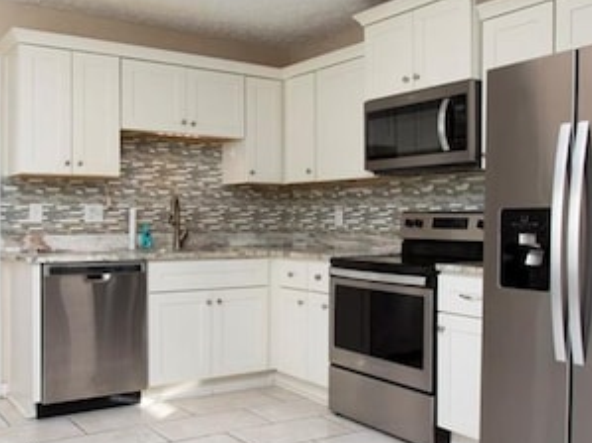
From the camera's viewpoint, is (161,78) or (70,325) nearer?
(70,325)

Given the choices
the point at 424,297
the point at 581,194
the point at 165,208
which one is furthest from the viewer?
the point at 165,208

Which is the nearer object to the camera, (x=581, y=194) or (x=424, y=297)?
(x=581, y=194)

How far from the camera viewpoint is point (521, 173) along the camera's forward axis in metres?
2.63

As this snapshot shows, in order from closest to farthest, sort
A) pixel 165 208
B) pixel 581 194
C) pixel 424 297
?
pixel 581 194
pixel 424 297
pixel 165 208

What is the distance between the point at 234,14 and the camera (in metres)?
4.34

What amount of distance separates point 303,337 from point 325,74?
1.71 metres

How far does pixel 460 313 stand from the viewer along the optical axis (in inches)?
122

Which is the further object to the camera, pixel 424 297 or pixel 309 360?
pixel 309 360

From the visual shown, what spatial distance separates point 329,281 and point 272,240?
140 centimetres

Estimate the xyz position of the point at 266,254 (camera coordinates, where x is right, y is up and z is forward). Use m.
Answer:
(-0.20, -0.21, 4.31)

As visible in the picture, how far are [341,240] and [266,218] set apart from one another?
28.3 inches

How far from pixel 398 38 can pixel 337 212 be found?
142 cm

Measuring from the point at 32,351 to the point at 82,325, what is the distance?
0.96 ft

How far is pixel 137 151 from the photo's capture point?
453 centimetres

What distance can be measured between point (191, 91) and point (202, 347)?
1663 mm

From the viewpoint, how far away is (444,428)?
3.18 metres

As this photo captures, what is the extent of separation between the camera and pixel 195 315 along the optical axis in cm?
405

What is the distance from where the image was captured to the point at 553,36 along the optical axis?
3097 mm

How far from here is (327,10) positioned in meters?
4.31

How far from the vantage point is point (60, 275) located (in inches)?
140

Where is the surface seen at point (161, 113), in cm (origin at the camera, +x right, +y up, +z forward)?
(-88, 70, 427)

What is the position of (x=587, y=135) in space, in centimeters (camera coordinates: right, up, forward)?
(98, 29, 240)
